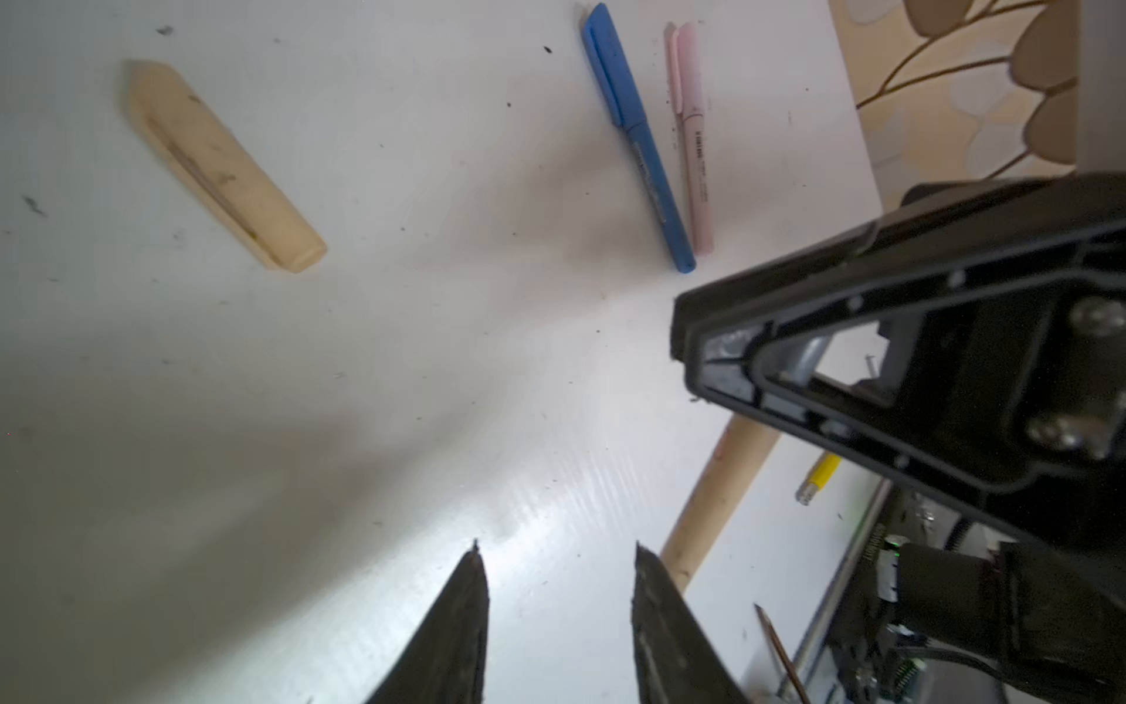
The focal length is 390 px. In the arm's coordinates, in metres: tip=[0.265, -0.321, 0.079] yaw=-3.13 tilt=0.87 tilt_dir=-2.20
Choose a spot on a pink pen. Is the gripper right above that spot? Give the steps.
Pink pen: at (682, 42)
Where the gripper would land: (458, 527)
Gap right in the picture ≈ 0.125 m
Gap up in the picture ≈ 0.258 m
Picture right, in the arm's axes = (cos(yaw), sin(yaw)) = (cos(-3.13), sin(-3.13)) = (-1.000, -0.012)
Picture up, in the arm's axes = (-sin(yaw), cos(yaw)) = (0.012, -1.000)
Move = gap right × picture right + gap up × picture up = 0.125 × (-1.000, -0.012) + 0.258 × (0.012, -1.000) = (-0.122, -0.260) m
New position = tip + move = (0.265, -0.321) + (-0.122, -0.260) = (0.143, -0.581) m
Length of the move = √((-0.122)² + (-0.260)²) = 0.287 m
Lined up (within 0.02 m)? 0.287 ≥ 0.02, so no
